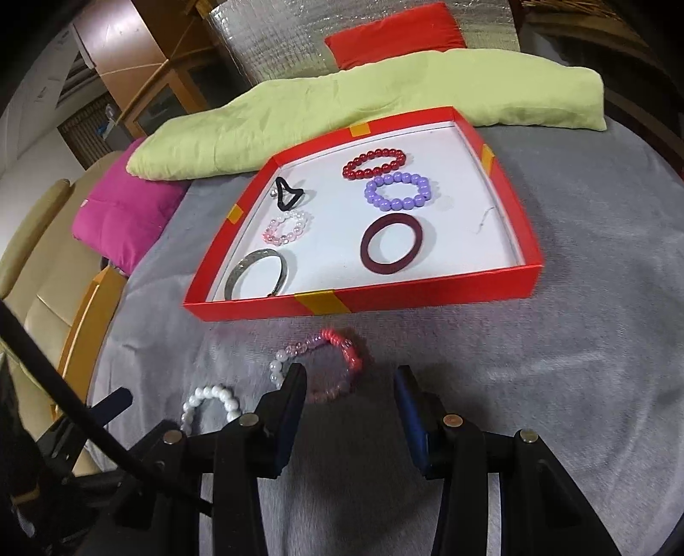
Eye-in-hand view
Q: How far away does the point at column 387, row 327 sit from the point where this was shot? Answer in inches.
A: approximately 5.9 inches
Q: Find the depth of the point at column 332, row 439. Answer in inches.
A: approximately 4.9 inches
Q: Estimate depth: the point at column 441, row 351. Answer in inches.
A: approximately 5.2 inches
